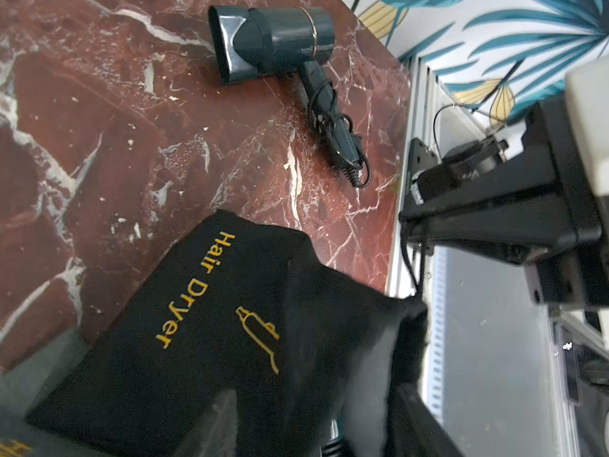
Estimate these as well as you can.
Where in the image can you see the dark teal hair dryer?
x=269, y=46
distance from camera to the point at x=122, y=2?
Approx. 31.5 cm
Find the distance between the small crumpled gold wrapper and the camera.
The camera can't see the small crumpled gold wrapper from here.
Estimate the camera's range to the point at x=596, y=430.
Approx. 84.0 cm
